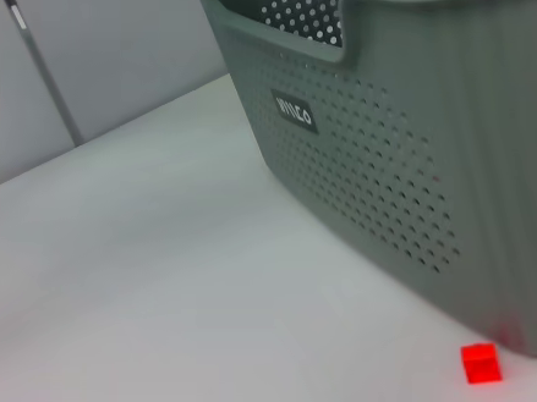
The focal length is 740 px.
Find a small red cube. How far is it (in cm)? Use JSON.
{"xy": [478, 362], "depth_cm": 35.5}
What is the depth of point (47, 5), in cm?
80.5
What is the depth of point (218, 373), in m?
0.437
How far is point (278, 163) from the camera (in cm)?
56.7
